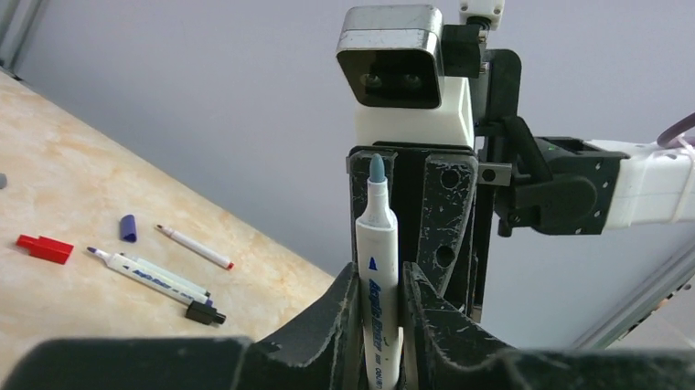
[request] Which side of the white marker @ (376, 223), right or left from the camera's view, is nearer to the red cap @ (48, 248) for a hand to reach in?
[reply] Left.
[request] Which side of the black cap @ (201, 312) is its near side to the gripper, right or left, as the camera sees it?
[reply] Right.
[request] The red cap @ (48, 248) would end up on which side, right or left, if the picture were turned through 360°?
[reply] Left.
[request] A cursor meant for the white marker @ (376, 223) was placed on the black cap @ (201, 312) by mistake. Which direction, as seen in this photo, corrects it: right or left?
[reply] Right.
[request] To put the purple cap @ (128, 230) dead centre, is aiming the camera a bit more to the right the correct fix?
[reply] No.
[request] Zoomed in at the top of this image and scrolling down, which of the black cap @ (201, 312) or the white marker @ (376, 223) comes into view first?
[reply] The white marker.
